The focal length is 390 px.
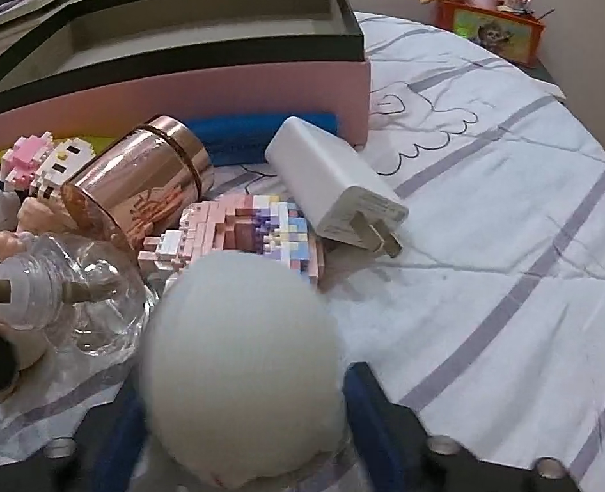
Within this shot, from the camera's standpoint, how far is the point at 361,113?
18.7 cm

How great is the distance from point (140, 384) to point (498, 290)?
128 millimetres

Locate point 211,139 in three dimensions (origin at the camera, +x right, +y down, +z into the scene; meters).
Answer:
(-0.043, -0.052, 0.184)

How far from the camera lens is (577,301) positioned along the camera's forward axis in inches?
5.24

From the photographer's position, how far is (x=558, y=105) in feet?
0.787

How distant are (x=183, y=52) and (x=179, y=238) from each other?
0.305 feet

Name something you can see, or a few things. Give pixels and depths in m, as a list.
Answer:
- pink box (153, 102): 0.181 m

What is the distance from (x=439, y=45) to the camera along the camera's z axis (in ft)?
0.958

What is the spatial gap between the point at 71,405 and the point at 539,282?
0.602 feet

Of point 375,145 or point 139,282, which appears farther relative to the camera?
point 375,145

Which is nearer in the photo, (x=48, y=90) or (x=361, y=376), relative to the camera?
(x=361, y=376)

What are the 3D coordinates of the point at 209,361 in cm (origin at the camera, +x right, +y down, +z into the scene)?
(-2.1, 2.6, 8.5)

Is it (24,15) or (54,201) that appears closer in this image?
(54,201)

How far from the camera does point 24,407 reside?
109 millimetres

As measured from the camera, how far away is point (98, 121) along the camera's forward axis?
0.187 metres

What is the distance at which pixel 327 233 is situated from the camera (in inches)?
5.65

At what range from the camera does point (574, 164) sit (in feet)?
0.628
